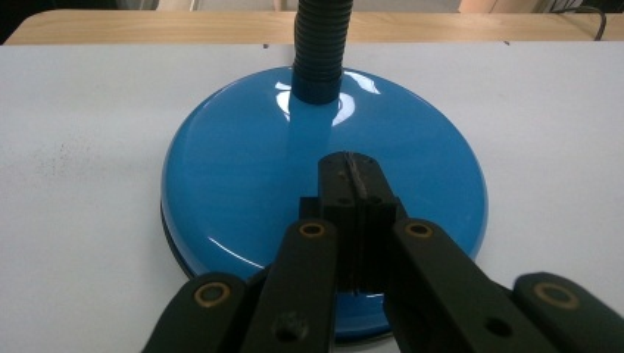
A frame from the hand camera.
1. If I'm looking through this camera, how far away is the spot at (256,63)?
22.0 cm
2. If I'm looking through this camera, how far away is the spot at (492,236)?
14.5 cm
3. If I'm looking through this camera, how far away is the spot at (290,15)?
31.1 cm
4. If I'm looking through this camera, how far away is the spot at (454,206)?
12.4 cm
5. If I'm looking through this camera, how far away is the spot at (424,137)?
14.7 cm
6. If I'm looking through this camera, how far away is the spot at (91,109)?
17.8 cm
7. distance from camera to the spot at (239,224)?
11.1 cm
